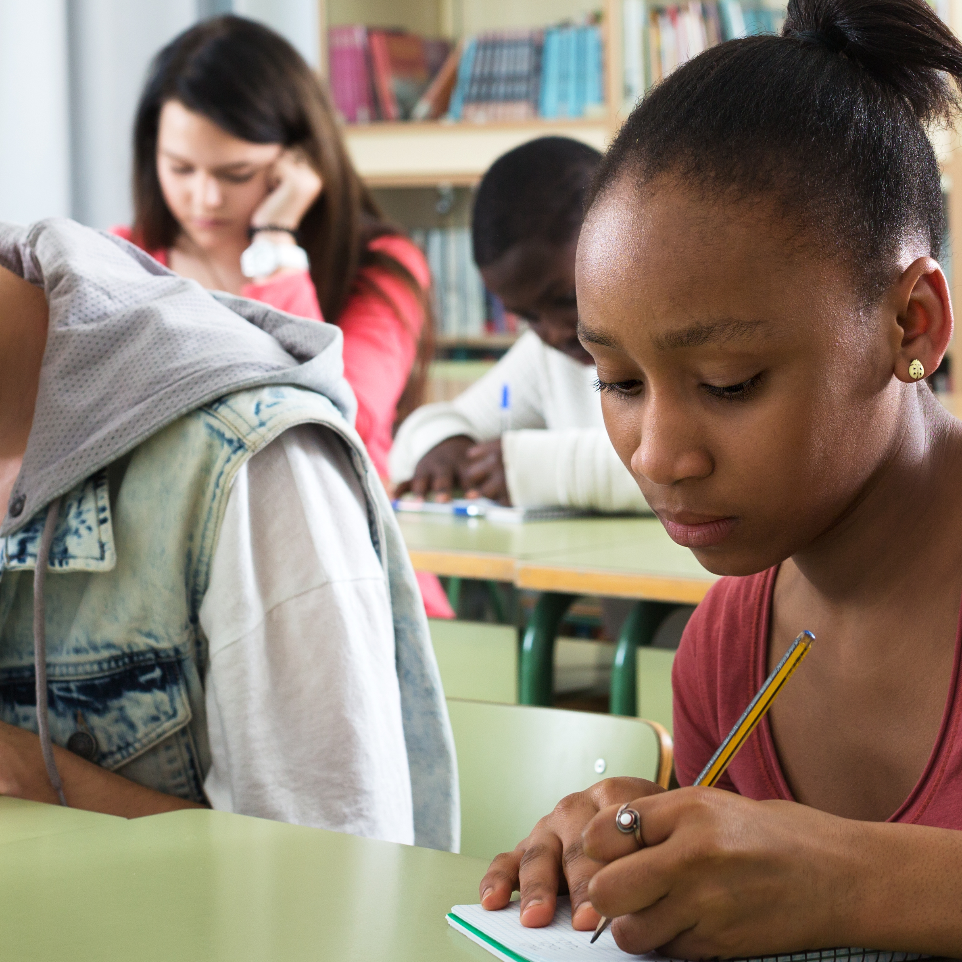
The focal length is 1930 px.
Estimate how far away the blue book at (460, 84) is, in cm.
530.1
